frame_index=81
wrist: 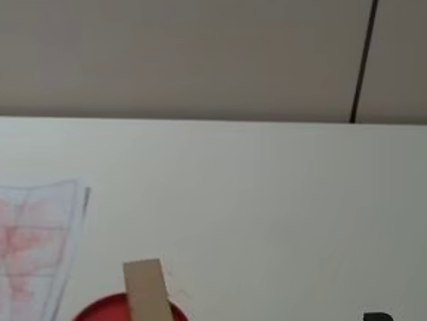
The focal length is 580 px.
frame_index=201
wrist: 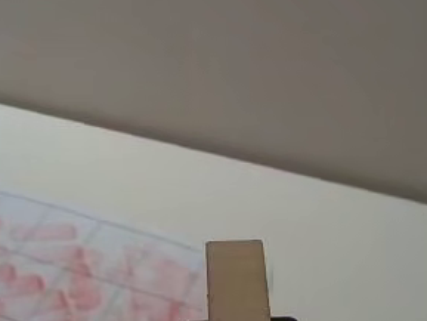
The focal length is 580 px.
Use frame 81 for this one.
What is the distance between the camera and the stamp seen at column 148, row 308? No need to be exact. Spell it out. two hundred fifty-two millimetres
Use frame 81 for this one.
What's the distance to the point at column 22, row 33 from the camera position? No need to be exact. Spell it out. four hundred twenty-one millimetres
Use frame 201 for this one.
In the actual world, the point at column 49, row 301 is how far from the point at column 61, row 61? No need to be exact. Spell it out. one hundred eighty millimetres
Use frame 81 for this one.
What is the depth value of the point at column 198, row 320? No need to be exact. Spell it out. three hundred four millimetres
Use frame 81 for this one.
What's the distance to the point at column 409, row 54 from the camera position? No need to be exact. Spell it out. four hundred twenty-two millimetres
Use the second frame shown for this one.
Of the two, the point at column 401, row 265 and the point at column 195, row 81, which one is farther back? the point at column 195, row 81
